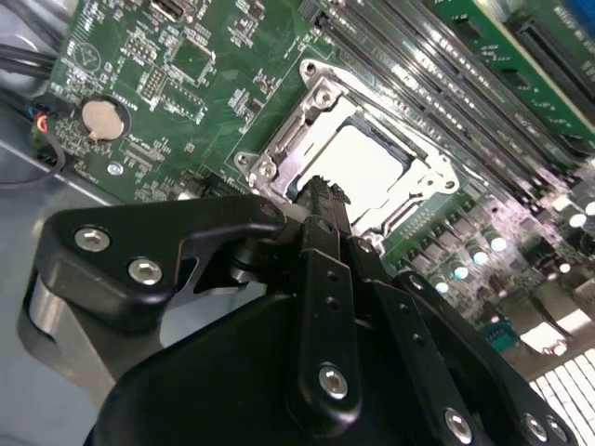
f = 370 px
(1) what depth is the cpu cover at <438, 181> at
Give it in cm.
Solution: 18.8 centimetres
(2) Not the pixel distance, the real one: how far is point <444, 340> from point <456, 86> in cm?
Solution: 12.0 centimetres
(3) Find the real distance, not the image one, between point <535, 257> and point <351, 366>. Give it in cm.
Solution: 19.3 centimetres
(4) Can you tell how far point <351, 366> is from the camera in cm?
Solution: 6.8 centimetres
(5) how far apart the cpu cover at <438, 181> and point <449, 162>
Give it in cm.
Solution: 1.1 centimetres
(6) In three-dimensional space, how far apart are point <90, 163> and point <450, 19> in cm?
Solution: 18.5 centimetres
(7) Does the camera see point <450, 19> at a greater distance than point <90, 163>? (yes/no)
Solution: no
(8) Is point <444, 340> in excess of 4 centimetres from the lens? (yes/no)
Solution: yes
